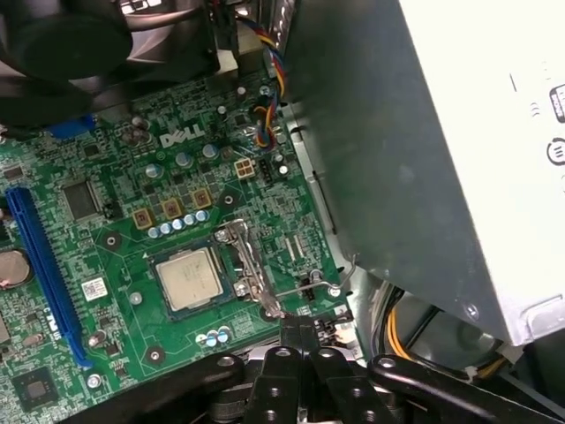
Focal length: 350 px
**Is the point at (86,31) more remote from the camera than the point at (131,153)? True or false?**
false

**Find the depth of the point at (413,49). Answer in centimeters.**
approx. 8.1 cm

**does the point at (358,367) sit closer to the lens than the point at (353,317) does
True or false?**
true

**Which is the closer of the two, the point at (179,200) or the point at (491,295)?**
the point at (491,295)

**How far from the point at (358,367) is the point at (131,153), in centimeters?**
approx. 17.7 cm

**Give an estimate of the distance between the point at (179,200) and the point at (413,49). Answer in centimeters.**
approx. 16.5 cm

